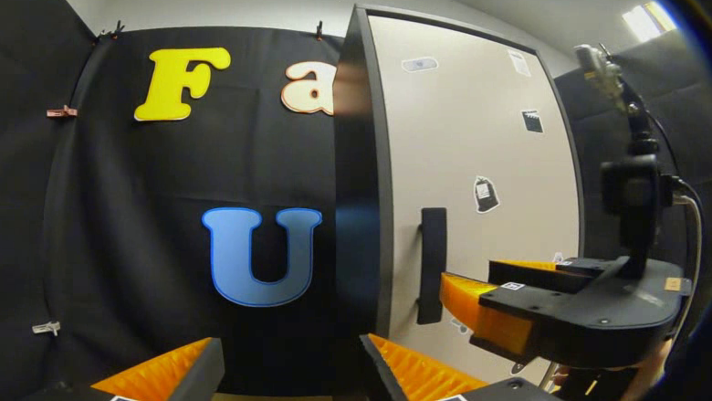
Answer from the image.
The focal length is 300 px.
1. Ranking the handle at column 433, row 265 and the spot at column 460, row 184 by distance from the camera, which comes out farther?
The spot at column 460, row 184.
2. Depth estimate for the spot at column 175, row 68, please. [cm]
The spot at column 175, row 68 sits about 70.8 cm away.
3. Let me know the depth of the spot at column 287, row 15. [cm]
97.6 cm or so.
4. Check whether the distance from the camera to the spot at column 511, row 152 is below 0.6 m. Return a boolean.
true
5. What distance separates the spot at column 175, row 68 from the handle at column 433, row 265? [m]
0.939 m or so.
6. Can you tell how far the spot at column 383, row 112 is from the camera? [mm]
Close to 353 mm.
